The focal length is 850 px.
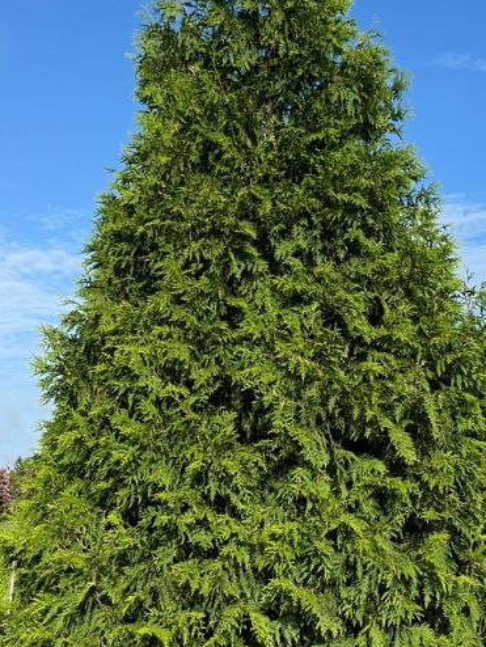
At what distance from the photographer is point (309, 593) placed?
4722mm

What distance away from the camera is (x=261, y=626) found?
4664mm

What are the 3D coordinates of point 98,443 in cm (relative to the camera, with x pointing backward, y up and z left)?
(-510, -71, 85)

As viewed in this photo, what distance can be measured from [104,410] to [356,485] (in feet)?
5.11

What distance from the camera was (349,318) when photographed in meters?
5.03

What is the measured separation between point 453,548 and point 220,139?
288 centimetres

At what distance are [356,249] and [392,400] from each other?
0.99m

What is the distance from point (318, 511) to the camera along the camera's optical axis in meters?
4.83

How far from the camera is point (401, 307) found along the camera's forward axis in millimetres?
5111

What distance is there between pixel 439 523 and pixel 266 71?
10.0 ft

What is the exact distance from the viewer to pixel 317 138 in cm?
532

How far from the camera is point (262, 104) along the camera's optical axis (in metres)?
5.58

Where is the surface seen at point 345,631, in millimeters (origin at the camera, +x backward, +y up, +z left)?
(-4812, -1738, -580)

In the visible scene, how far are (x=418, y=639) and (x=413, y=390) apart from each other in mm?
1395

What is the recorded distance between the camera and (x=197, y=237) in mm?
5257

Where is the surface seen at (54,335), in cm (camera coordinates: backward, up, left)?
(-548, -8, 119)

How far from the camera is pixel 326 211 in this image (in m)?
5.22

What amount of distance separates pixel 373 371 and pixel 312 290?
60 cm
